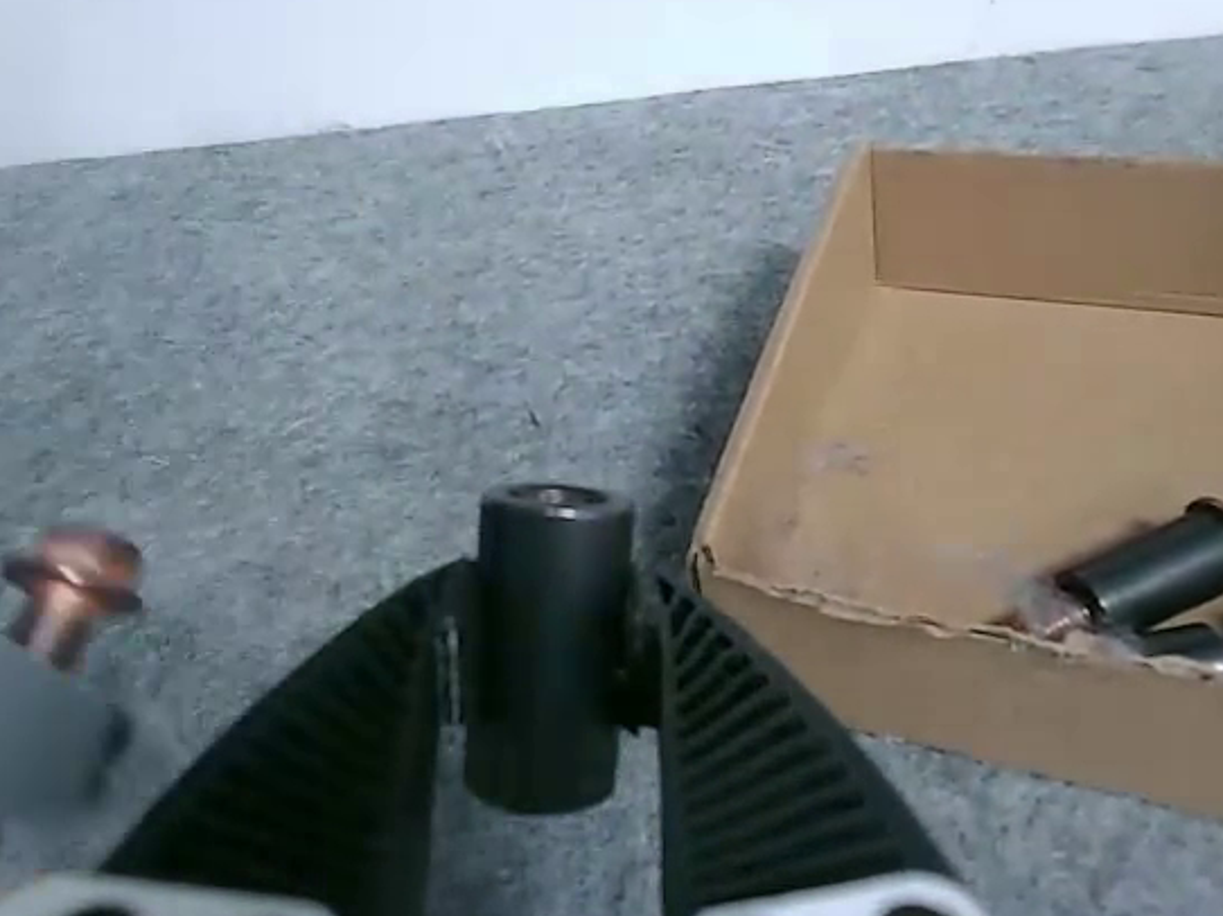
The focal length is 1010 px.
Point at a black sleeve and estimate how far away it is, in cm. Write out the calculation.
Position in the image: (549, 648)
Endpoints: (535, 813), (571, 485)
Span in pixels = sqrt((571 - 535)^2 + (813 - 485)^2) = 330 px
Actual span: about 3.9 cm
Distance from the camera = focal length * actual span / span in pixels = 1010 * 3.9 / 330 = 11.9 cm
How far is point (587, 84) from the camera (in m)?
0.446
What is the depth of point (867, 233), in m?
0.296
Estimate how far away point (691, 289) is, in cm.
33.4
